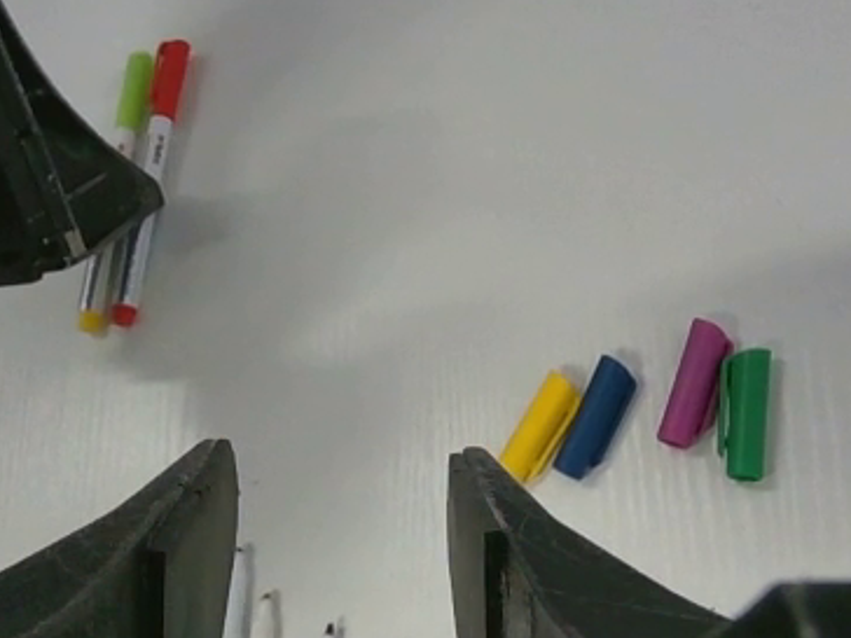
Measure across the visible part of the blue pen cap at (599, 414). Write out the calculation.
Real span ~ 4.0 cm
Opposite edges: (572, 475), (622, 364)
Span in the image = sqrt((622 - 572)**2 + (475 - 364)**2) = 122 px
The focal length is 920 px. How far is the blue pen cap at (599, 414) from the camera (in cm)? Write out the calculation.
Distance = focal length * real span / span in the image = 920 * 4.0 / 122 = 30.2 cm
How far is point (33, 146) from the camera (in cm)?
32.2
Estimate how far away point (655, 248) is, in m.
0.32
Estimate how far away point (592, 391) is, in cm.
30.6
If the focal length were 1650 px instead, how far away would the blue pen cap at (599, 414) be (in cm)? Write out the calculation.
Distance = focal length * real span / span in the image = 1650 * 4.0 / 122 = 54.1 cm
